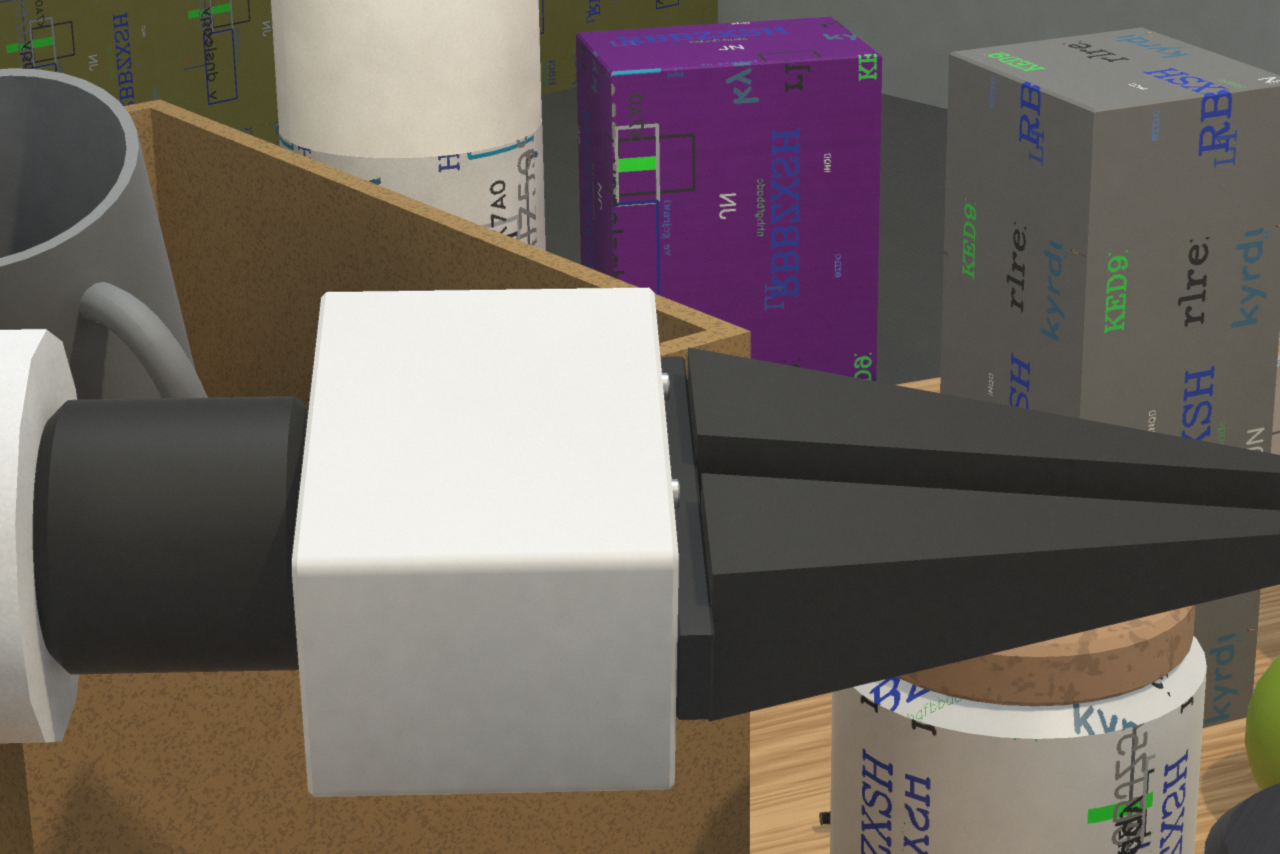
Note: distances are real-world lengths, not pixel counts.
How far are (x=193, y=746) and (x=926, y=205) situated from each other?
3285mm

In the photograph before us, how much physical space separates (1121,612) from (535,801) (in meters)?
0.24

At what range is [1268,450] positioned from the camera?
2.691 ft

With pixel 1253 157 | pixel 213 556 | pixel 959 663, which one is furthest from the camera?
pixel 1253 157

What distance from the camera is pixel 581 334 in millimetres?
494

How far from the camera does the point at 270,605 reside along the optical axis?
0.46 m

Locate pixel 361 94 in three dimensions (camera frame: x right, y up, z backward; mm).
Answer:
(-89, 106, -882)

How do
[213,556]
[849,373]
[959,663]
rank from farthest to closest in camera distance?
[849,373] → [959,663] → [213,556]

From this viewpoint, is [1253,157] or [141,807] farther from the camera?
[1253,157]

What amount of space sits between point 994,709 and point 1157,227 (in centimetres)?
22.0

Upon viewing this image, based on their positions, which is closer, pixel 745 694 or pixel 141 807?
pixel 745 694

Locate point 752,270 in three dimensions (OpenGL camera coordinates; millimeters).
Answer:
(39, 54, -960)

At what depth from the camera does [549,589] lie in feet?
1.44

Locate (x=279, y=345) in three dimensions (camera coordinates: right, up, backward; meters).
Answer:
(-0.112, 0.025, -0.860)

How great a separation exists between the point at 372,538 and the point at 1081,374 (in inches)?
15.04

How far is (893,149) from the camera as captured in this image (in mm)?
4109

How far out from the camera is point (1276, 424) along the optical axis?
3.385ft

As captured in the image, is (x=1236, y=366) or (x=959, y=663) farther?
(x=1236, y=366)

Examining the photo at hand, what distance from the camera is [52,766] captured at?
590 mm

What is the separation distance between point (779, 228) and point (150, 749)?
40.9 cm

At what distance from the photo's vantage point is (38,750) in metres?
0.59

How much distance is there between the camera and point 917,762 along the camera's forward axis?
0.61m

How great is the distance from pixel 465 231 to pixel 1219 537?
0.33 metres
